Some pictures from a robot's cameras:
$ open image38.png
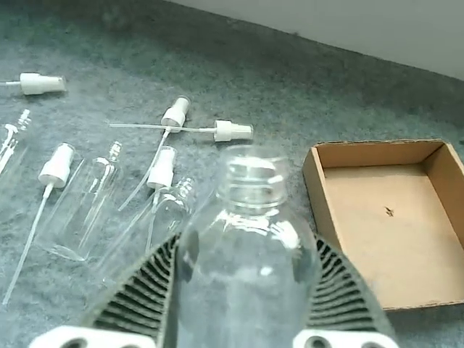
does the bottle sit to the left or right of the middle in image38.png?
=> left
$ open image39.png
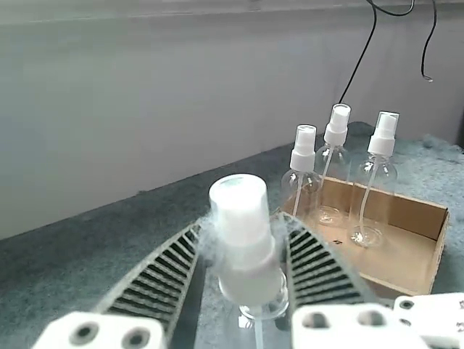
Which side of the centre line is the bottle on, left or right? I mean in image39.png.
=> right
